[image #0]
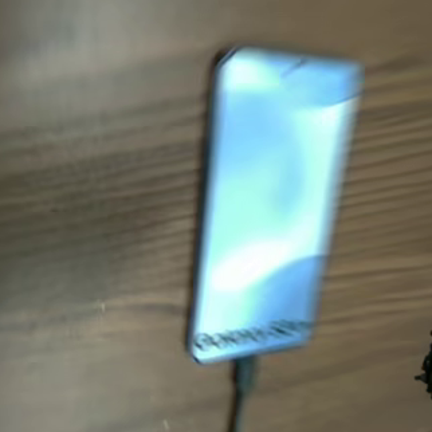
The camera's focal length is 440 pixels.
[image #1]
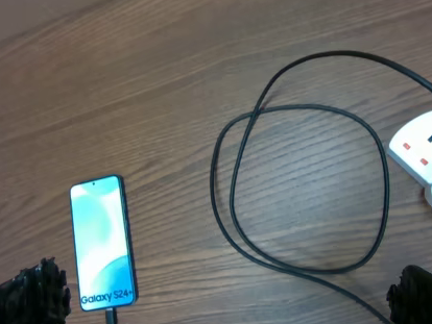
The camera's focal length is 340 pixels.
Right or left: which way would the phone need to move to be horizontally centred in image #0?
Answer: left
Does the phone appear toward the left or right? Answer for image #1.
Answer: left
